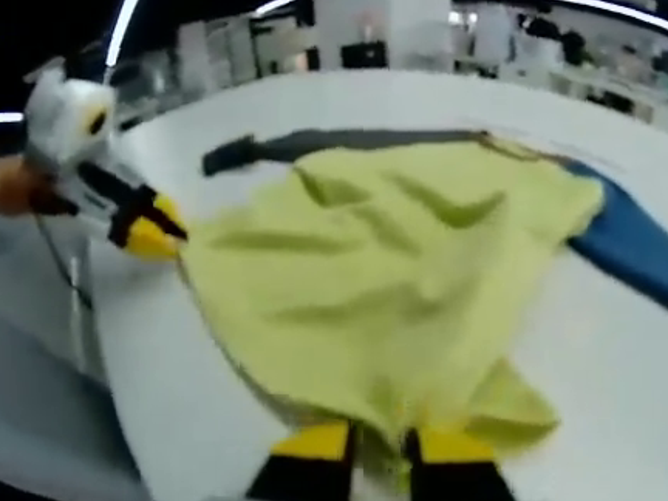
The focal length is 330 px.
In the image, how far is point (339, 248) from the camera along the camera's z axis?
23.5cm

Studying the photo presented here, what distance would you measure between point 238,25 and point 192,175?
6686mm

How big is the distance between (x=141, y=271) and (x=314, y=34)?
11.562 ft

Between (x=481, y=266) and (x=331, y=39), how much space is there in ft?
11.196

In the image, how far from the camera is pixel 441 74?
1.030 metres

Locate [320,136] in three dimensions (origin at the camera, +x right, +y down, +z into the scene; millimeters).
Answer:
(-23, -170, 466)

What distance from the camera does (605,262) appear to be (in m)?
0.174

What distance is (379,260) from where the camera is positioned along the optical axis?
0.711ft

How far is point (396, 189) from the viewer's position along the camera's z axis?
0.285 metres

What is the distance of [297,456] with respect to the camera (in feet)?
0.278

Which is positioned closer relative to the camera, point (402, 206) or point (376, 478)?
point (376, 478)

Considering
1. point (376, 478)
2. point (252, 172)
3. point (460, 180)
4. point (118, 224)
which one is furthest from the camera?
point (252, 172)

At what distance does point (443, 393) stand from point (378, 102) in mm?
667

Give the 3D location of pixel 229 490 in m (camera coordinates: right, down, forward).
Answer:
(-0.051, 0.105, 0.111)

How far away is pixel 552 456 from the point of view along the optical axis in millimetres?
95

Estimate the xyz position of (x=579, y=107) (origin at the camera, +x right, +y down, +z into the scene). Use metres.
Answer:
(0.636, -0.408, 0.626)

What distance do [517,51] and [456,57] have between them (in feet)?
1.722

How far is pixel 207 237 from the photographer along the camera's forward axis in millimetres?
276

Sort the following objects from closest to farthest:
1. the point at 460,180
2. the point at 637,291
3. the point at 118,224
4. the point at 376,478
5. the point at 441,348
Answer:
1. the point at 376,478
2. the point at 441,348
3. the point at 637,291
4. the point at 118,224
5. the point at 460,180

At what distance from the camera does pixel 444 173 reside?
309 millimetres

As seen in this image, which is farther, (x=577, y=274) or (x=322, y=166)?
(x=322, y=166)

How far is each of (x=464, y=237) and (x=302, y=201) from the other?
15.0 cm

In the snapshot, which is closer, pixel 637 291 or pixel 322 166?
pixel 637 291
